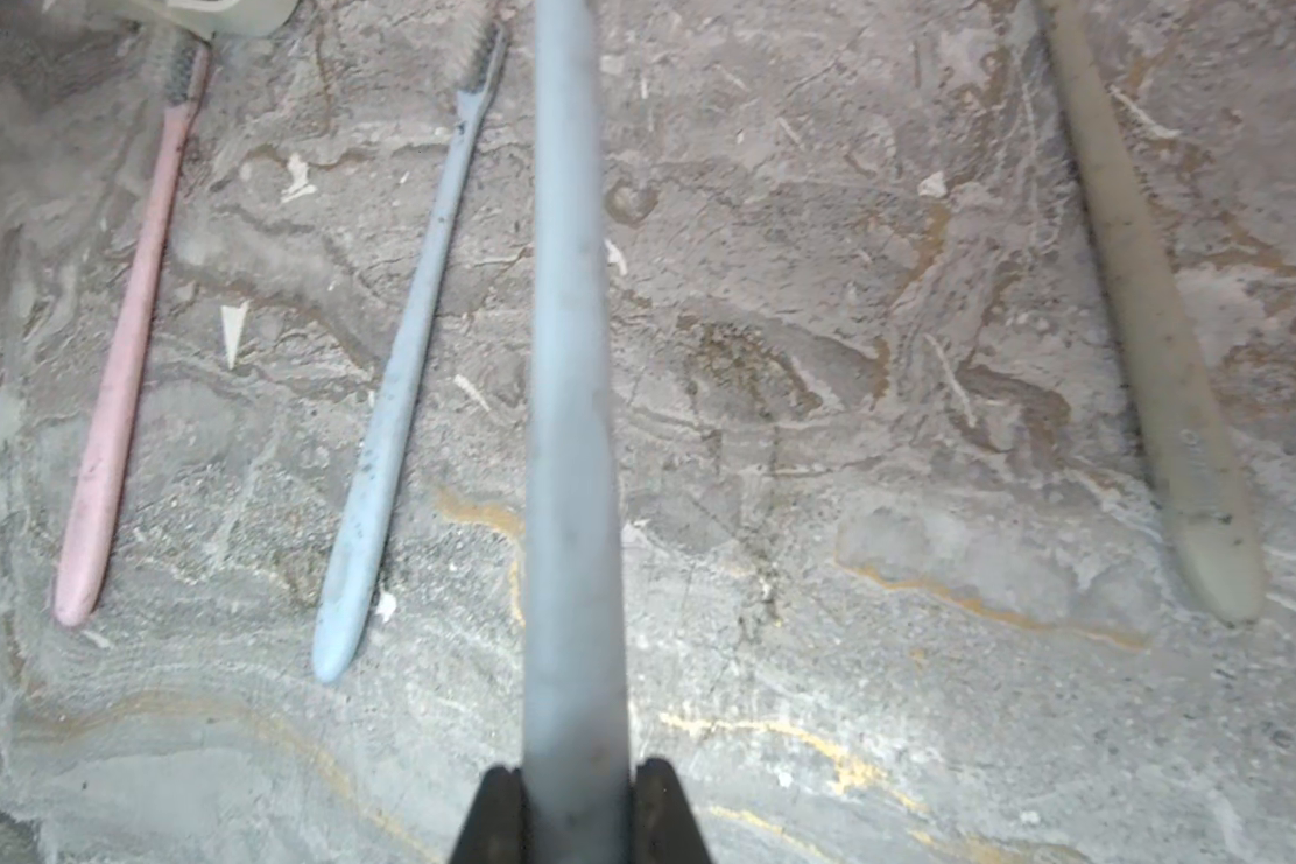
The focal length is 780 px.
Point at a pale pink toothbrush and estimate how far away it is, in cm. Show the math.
Position in the image: (87, 541)
Edges: (70, 627), (190, 36)
Size in pixels = sqrt((190 - 70)**2 + (627 - 36)**2) = 603 px
Actual size ~ 18.9 cm
Distance = focal length * actual size / size in pixels = 780 * 18.9 / 603 = 24.4 cm
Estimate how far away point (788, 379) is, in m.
0.204
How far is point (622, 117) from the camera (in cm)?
21.6
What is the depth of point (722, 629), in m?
0.209
